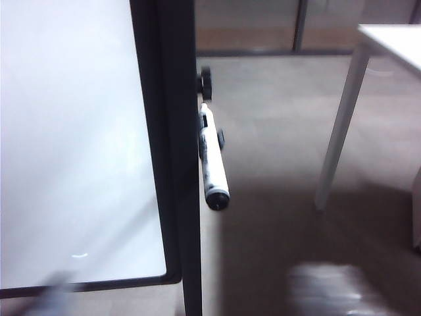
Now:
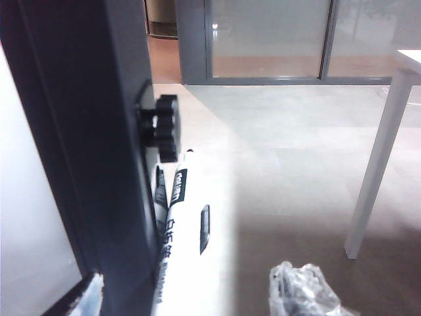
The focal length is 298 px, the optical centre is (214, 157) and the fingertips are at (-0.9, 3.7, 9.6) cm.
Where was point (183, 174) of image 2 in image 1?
[204, 117]
